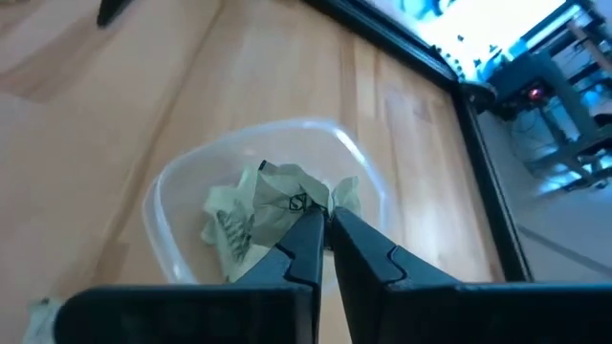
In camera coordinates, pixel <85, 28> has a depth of 21 centimetres.
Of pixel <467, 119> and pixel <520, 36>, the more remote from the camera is pixel <520, 36>.
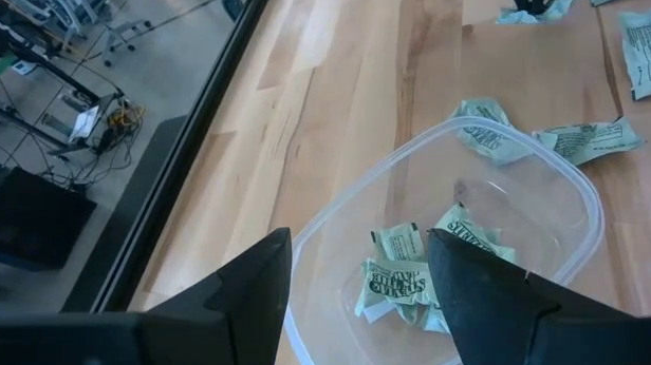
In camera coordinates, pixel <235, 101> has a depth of 39 centimetres.
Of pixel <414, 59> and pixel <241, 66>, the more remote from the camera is pixel <241, 66>.
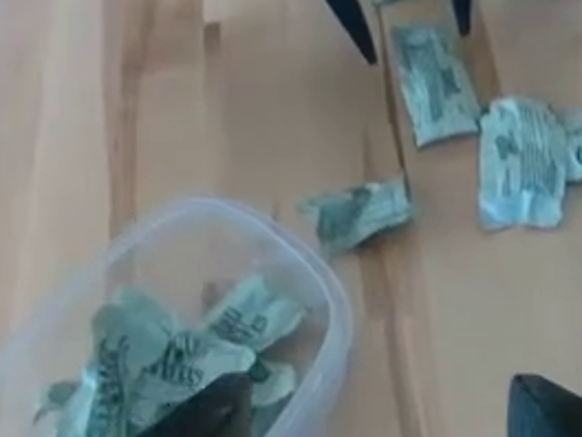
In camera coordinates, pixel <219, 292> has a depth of 28 centimetres.
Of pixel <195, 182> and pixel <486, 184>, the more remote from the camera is pixel <195, 182>.
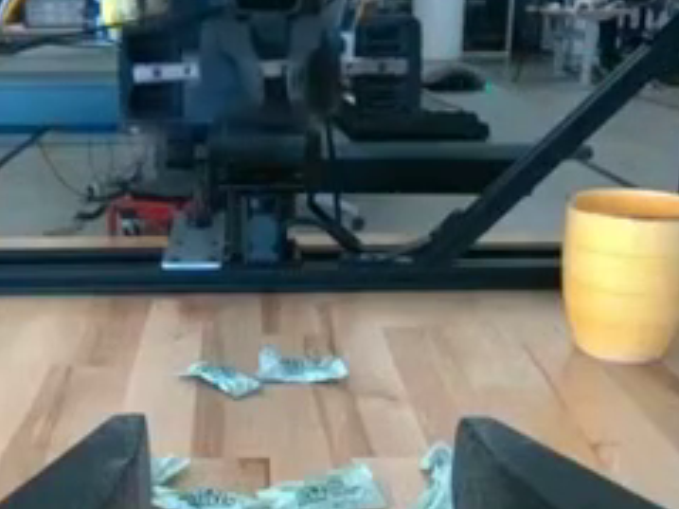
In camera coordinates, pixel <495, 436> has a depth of 10 centimetres.
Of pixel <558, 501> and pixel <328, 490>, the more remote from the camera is pixel <328, 490>.
